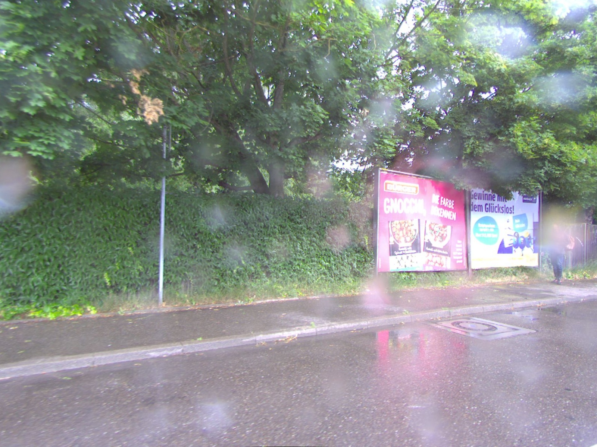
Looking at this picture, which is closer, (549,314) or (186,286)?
(186,286)

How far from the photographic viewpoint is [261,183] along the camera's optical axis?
9.72 metres

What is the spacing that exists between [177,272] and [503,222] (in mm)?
10874

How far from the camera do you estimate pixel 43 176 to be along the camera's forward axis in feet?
29.0

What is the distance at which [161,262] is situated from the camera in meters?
7.02

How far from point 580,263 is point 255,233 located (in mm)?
12729

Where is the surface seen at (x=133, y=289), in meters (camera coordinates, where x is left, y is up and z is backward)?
(3.16, -1.22, -6.95)

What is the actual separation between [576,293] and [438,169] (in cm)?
463

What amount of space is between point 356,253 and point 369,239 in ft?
2.35

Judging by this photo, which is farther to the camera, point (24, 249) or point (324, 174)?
point (324, 174)

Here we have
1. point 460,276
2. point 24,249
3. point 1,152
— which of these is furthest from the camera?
point 460,276

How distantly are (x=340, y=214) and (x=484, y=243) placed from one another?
572 centimetres

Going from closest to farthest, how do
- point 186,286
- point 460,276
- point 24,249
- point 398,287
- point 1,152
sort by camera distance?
point 1,152 → point 24,249 → point 186,286 → point 398,287 → point 460,276

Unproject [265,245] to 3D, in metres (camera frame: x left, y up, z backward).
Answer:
(0.75, -0.48, -8.28)

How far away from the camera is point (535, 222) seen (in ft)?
43.8

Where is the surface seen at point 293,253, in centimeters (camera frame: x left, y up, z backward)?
(11, -67, -860)

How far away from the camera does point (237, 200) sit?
26.2ft

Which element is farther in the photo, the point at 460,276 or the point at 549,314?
the point at 549,314

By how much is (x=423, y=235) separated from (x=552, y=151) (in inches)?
146

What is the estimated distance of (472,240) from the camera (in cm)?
1182

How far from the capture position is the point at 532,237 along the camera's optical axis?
13.3m

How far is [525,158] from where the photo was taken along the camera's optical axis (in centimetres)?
940

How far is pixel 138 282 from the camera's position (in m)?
6.98
